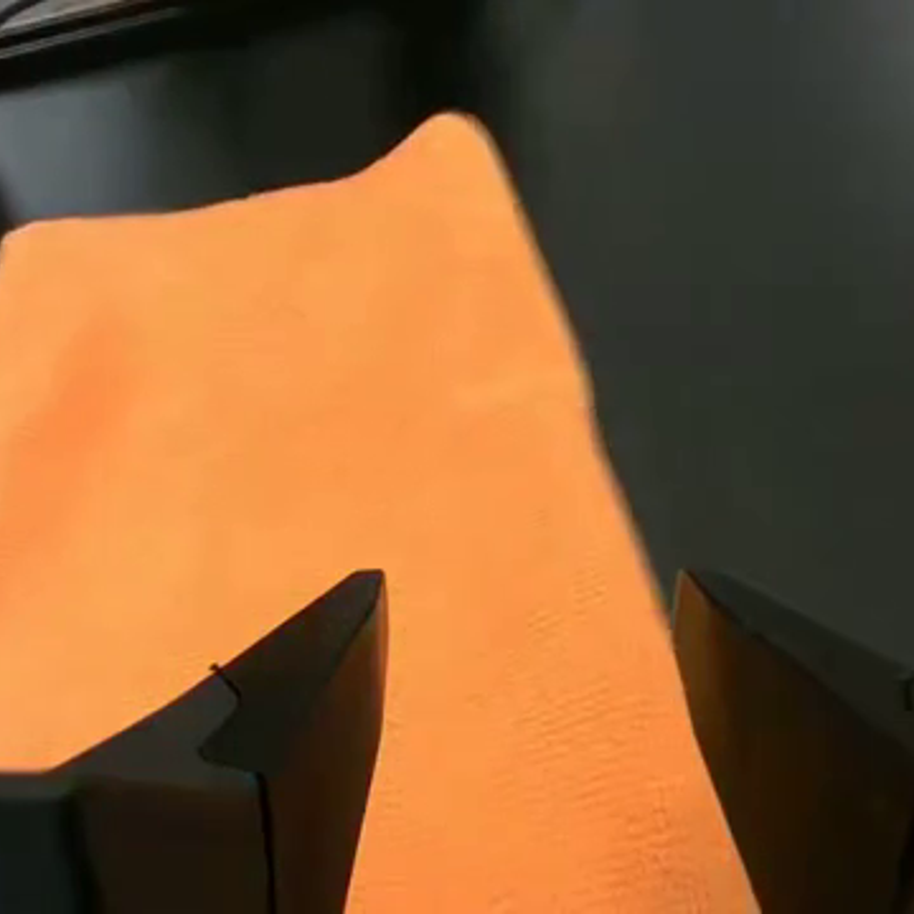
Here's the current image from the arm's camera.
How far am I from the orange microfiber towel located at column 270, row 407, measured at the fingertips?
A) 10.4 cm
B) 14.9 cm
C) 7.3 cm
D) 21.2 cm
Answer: B) 14.9 cm
